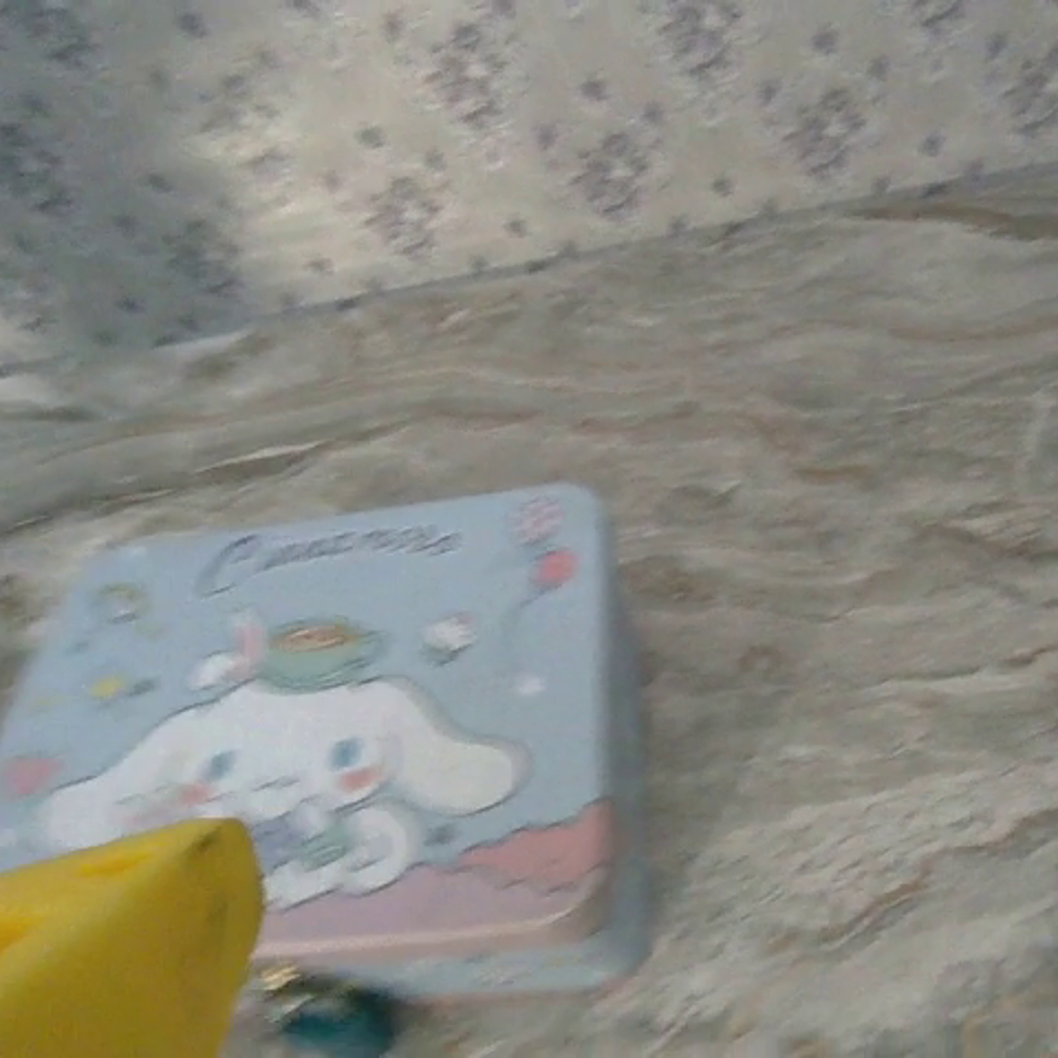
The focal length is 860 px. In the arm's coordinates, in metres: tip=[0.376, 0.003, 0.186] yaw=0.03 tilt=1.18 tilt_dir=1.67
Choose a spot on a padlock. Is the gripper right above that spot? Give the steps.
Padlock: pixel (338, 1021)
Where the gripper would land: below the picture
Offset right in the picture ≈ -0.110 m
Offset up in the picture ≈ 0.018 m
Picture right, in the arm's axes = (cos(yaw), sin(yaw)) = (cos(0.03), sin(0.03)) = (1.000, 0.030)
Picture up, in the arm's axes = (-sin(yaw), cos(yaw)) = (-0.030, 1.000)
Move = offset right × picture right + offset up × picture up = -0.110 × (1.000, 0.030) + 0.018 × (-0.030, 1.000) = (-0.111, 0.015) m
Target = tip + move = (0.376, 0.003) + (-0.111, 0.015) = (0.265, 0.018) m
Distance to move = √((-0.111)² + 0.015²) = 0.112 m
Lined up (within 0.02 m)? 0.112 ≥ 0.02, so no
